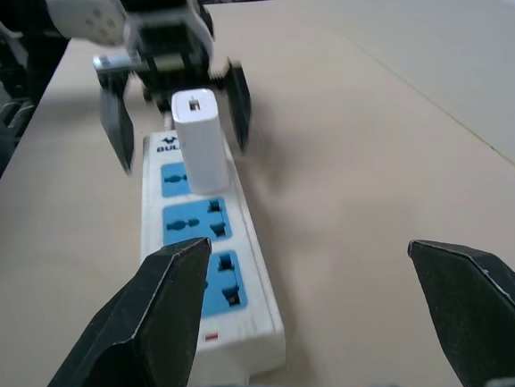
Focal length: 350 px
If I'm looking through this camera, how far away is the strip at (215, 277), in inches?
6.2 in.

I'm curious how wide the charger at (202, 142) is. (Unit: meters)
0.024 m.

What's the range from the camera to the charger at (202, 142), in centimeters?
17.8 cm.

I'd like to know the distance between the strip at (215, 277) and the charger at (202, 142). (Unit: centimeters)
6.9 cm.

